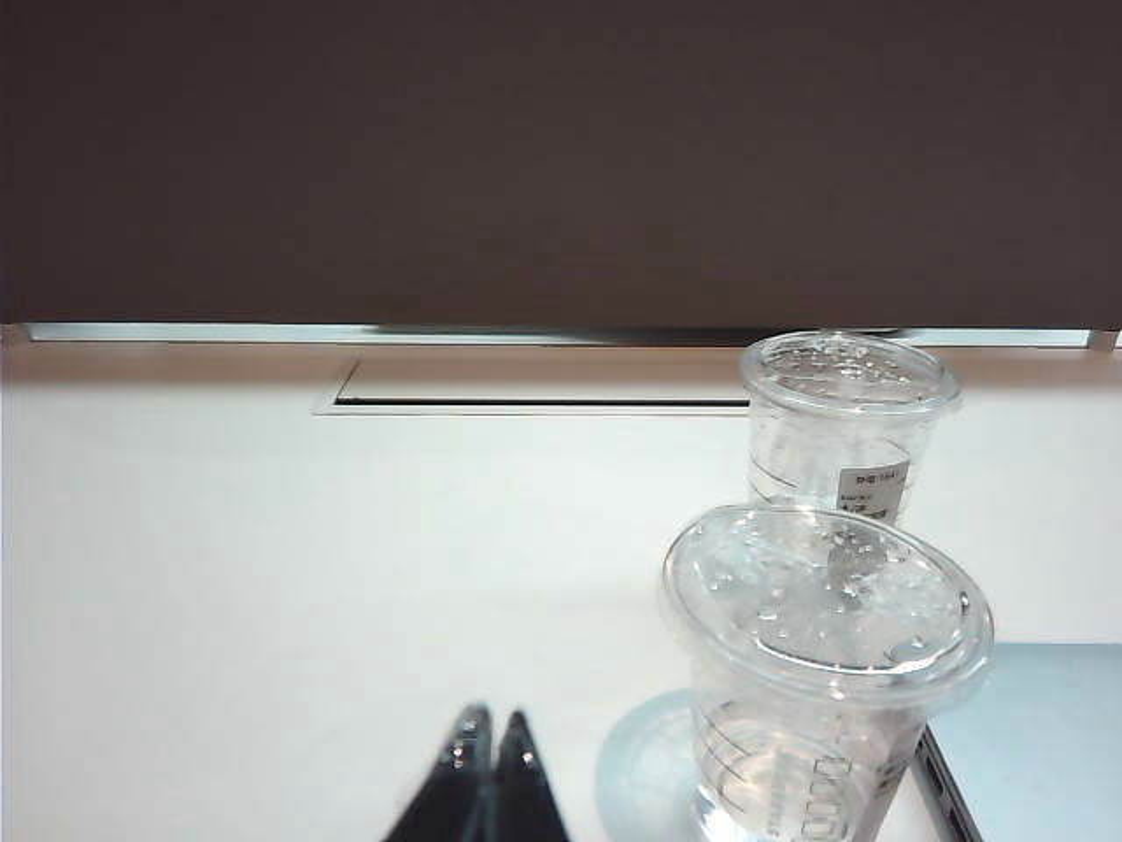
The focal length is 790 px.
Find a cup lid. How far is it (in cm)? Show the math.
Position in the image: (828, 604)
Opposite edges: (663, 569), (990, 638)
Size in pixels = sqrt((990 - 663)**2 + (638 - 569)**2) = 334 px
Actual size ~ 9.3 cm
Depth = focal length * actual size / size in pixels = 790 * 9.3 / 334 = 22.0 cm
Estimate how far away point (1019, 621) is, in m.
0.40
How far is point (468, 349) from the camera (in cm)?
73.2
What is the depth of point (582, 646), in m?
0.37
